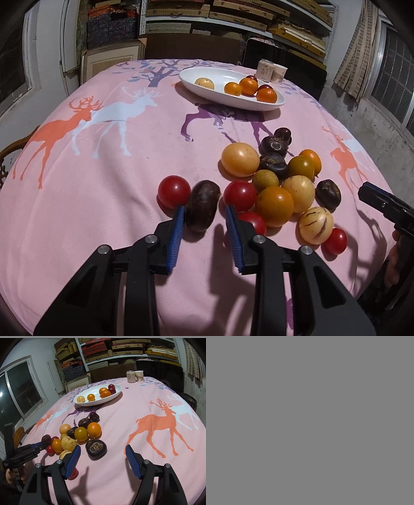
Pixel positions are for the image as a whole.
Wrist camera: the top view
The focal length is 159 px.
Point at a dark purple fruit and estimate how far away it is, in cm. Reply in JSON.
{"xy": [201, 205], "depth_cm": 11.2}
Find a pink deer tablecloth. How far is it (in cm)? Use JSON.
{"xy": [116, 160], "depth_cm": 15.7}
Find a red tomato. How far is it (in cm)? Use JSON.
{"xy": [173, 191], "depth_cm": 12.7}
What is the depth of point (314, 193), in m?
0.136
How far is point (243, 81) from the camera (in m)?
0.326
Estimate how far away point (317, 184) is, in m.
0.190
